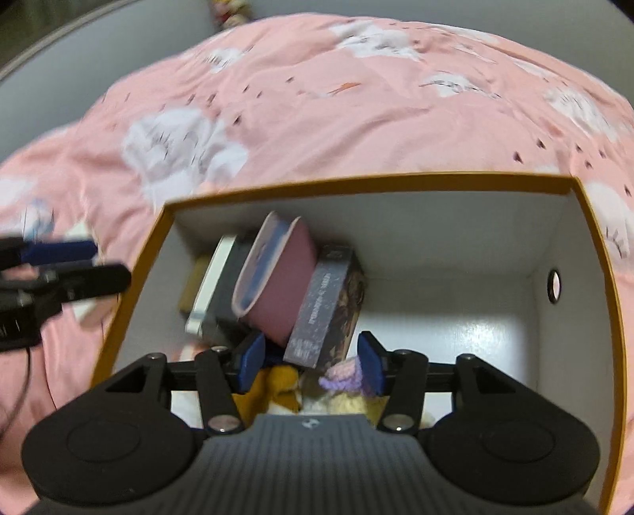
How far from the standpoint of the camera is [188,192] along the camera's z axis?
0.37 metres

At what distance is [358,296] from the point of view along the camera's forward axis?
0.733 ft

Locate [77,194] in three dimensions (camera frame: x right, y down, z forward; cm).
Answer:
(-37.9, -11.6, 36.0)

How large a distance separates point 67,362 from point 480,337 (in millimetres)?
402

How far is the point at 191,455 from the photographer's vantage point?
0.04m

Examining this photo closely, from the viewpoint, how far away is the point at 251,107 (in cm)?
37.9

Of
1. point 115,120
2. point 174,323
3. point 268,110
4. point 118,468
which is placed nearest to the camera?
point 118,468

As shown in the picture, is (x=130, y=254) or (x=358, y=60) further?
(x=358, y=60)

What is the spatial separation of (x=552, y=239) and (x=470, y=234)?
0.07 meters

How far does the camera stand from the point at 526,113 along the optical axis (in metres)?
0.38

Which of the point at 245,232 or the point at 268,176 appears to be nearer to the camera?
the point at 245,232

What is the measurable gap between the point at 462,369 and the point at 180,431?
3.07 inches

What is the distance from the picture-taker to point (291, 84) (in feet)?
1.48

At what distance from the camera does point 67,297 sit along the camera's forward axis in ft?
0.33

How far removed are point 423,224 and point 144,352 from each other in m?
0.22

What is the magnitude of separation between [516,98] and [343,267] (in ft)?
1.83

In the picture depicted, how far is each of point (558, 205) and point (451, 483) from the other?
0.575 feet

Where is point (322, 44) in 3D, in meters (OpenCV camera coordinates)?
(0.026, -0.510, 0.542)

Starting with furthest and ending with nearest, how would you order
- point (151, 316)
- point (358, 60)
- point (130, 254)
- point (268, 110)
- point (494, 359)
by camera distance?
1. point (358, 60)
2. point (268, 110)
3. point (130, 254)
4. point (151, 316)
5. point (494, 359)

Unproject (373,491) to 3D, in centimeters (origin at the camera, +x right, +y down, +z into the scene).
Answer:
(1.0, 3.7, 3.8)

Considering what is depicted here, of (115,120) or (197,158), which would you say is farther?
(115,120)

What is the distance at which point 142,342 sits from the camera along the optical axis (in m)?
0.19

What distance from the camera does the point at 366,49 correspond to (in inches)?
21.64
